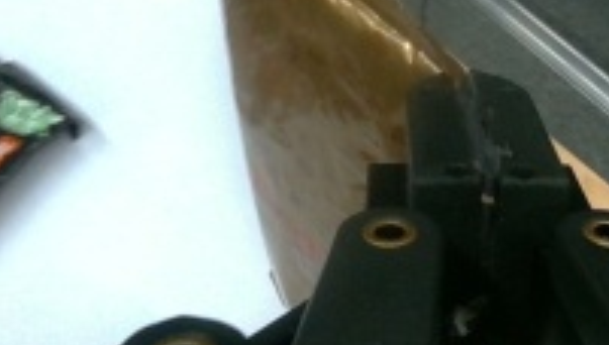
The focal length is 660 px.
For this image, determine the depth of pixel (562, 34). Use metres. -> 1.331 metres.
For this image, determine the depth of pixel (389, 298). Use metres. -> 0.063 metres.
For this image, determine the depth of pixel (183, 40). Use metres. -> 0.466 metres.
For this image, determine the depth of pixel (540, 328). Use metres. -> 0.079 metres.
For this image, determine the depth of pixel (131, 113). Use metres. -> 0.437 metres.
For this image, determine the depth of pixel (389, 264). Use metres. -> 0.068 metres.
